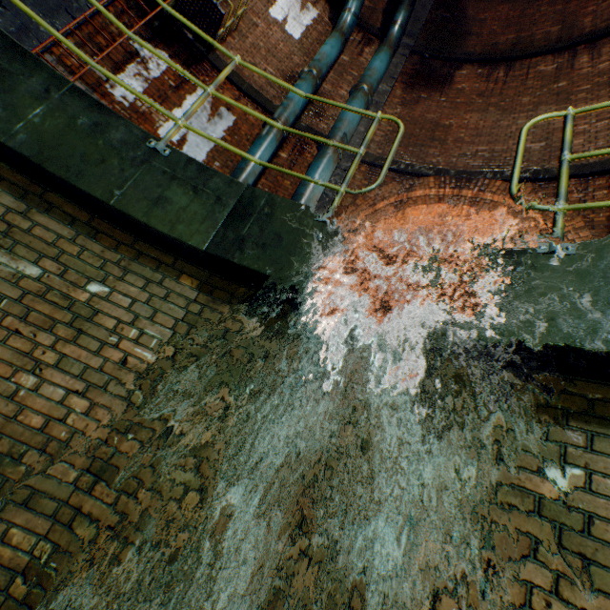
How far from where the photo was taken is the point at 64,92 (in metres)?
2.22

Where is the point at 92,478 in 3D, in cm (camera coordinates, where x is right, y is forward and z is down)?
(-132, 190, 108)

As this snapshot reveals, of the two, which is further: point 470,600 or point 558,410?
point 558,410

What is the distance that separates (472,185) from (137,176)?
21.7 feet

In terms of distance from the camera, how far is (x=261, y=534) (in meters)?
1.74

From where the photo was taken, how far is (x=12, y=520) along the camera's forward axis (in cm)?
177

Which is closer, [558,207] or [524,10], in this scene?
[558,207]

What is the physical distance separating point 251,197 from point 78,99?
1422 millimetres

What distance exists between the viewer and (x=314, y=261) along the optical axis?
85.0 inches

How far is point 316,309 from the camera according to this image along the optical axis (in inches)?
90.4

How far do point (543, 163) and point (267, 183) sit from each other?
581cm

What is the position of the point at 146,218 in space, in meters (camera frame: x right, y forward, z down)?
(-1.15, 2.20, -0.62)

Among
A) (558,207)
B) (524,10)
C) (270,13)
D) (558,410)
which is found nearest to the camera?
(558,410)

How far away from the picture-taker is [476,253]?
27.1ft

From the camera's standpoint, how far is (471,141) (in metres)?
7.39

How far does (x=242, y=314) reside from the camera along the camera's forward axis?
2369 mm

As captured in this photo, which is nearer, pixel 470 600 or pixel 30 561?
pixel 470 600

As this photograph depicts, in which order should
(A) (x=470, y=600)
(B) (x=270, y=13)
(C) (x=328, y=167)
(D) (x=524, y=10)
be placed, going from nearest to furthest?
(A) (x=470, y=600), (C) (x=328, y=167), (B) (x=270, y=13), (D) (x=524, y=10)

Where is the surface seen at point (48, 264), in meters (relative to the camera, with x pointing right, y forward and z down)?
(-1.88, 2.23, -0.30)

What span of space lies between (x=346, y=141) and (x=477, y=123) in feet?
11.7

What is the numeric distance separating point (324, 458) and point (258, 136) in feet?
21.1

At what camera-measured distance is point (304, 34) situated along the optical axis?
834 centimetres

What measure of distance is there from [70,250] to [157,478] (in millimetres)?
1773
